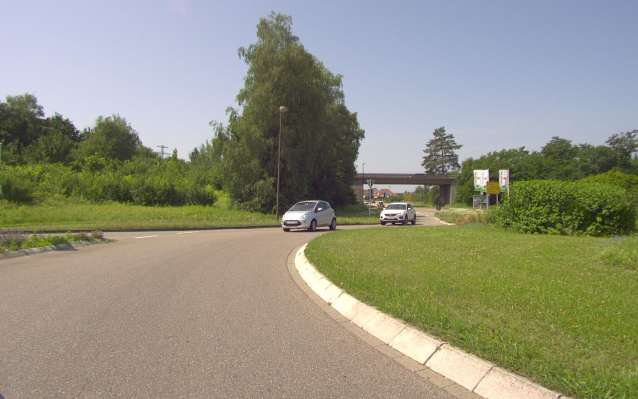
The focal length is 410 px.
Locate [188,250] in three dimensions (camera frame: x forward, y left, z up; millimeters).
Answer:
(11384, 3706, -1385)

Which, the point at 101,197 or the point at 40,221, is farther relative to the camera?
the point at 101,197

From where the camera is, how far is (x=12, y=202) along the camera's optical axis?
28.3 metres

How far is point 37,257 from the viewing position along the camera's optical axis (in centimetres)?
1042

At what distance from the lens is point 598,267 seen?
6412mm

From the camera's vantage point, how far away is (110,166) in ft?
173

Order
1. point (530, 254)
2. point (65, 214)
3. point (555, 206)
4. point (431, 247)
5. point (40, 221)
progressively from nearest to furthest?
point (530, 254) < point (431, 247) < point (555, 206) < point (40, 221) < point (65, 214)

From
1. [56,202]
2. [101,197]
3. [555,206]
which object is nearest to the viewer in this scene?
[555,206]

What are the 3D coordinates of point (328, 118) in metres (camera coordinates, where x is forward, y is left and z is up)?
(45.26, -1.07, 8.80)

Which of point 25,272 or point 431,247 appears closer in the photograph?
point 25,272

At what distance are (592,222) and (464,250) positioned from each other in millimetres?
6252

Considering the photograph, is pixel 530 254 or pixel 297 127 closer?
pixel 530 254

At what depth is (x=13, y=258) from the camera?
1028 centimetres

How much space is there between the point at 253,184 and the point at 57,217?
16214 millimetres

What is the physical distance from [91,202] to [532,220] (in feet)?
104

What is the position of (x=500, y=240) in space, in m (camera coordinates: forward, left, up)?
(10.41, -4.53, -0.98)

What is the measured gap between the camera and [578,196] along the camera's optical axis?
1305 cm

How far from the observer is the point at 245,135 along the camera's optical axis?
36.6 meters

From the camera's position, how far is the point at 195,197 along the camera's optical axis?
1445 inches

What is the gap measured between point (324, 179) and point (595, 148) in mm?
63589

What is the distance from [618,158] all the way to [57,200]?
9214 cm

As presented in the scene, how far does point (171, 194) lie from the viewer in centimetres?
3609

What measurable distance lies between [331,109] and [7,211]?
1200 inches
